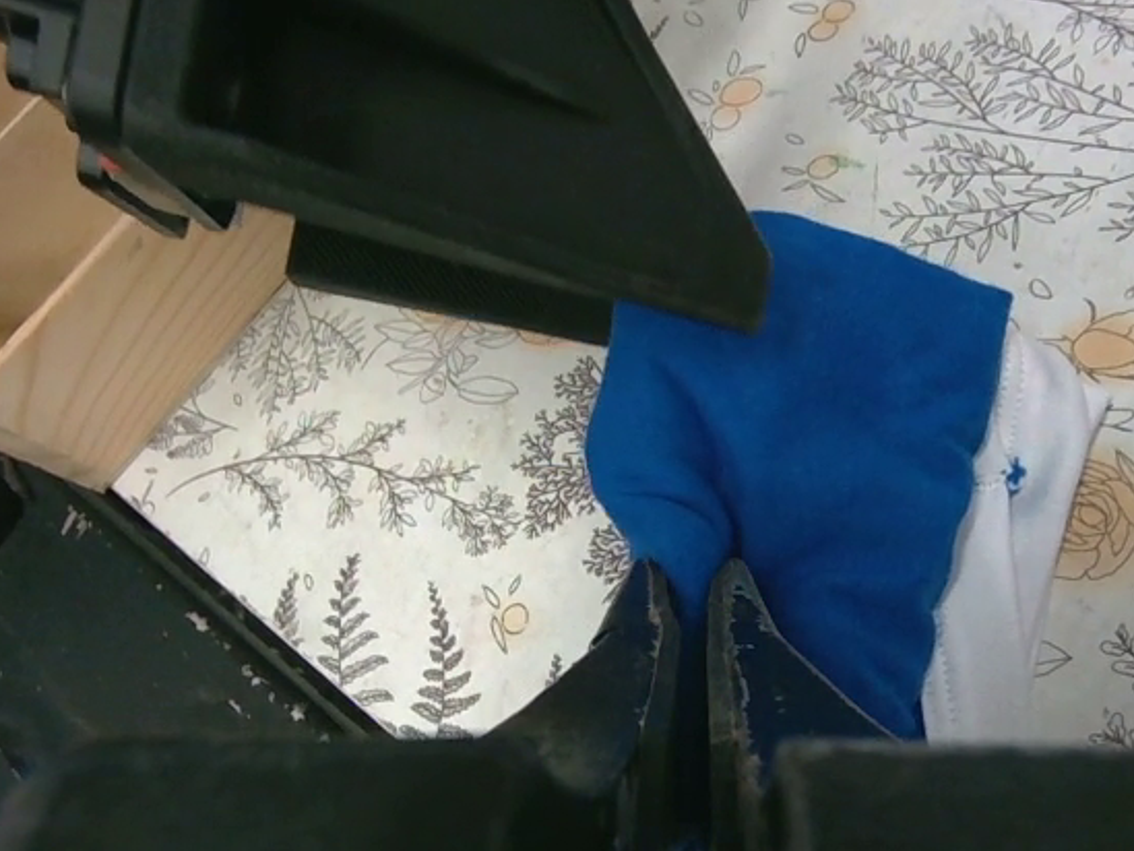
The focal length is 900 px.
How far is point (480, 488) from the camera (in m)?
0.231
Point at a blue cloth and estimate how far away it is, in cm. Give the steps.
Pixel: (785, 440)
Edge pixels: (591, 422), (967, 503)
Size in pixels = √((967 - 591)² + (503 - 422)²) = 385 px
Actual size ≈ 6.6 cm
Depth = focal length · actual size / size in pixels = 900 · 6.6 / 385 = 15.4 cm
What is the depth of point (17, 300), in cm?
33.4
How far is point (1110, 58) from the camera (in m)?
0.216
